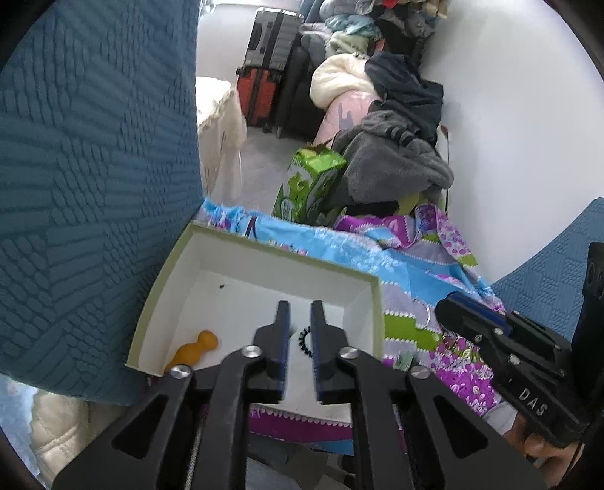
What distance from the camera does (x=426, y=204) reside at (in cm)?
64.0

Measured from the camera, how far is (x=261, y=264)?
0.295 metres

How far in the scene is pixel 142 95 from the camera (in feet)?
0.447

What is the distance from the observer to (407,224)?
2.195 feet

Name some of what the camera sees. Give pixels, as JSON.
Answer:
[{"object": "blue textured cushion", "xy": [94, 170]}]

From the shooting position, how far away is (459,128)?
719 mm

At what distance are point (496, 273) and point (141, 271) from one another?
0.858 metres

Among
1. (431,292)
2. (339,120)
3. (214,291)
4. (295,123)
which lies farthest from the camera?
(295,123)

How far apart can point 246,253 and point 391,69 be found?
0.935 meters

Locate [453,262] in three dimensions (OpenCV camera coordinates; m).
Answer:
(0.457, 0.042, 0.577)

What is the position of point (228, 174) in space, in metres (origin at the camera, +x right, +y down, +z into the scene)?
(-0.233, -0.245, 0.713)

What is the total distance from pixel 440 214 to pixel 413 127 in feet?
1.043

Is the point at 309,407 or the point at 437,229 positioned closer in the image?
the point at 309,407

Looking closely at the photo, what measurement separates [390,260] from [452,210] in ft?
1.866

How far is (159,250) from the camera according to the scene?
0.824ft

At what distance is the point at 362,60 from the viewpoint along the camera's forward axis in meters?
0.773

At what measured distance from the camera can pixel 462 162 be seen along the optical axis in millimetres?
717

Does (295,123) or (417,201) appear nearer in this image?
(417,201)
